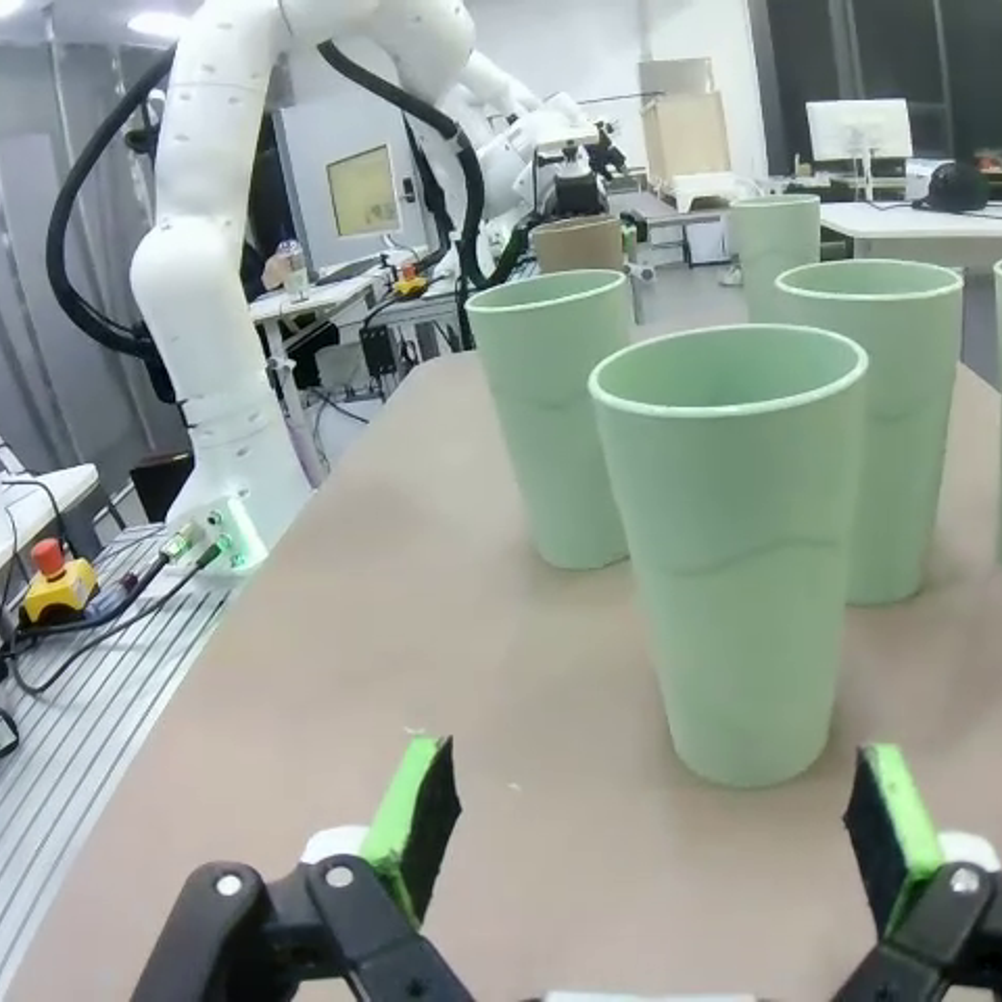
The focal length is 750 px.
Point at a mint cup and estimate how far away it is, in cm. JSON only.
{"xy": [731, 426], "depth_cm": 19.6}
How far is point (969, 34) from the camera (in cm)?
460.5
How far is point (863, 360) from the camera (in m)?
0.216
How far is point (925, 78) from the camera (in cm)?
481.6
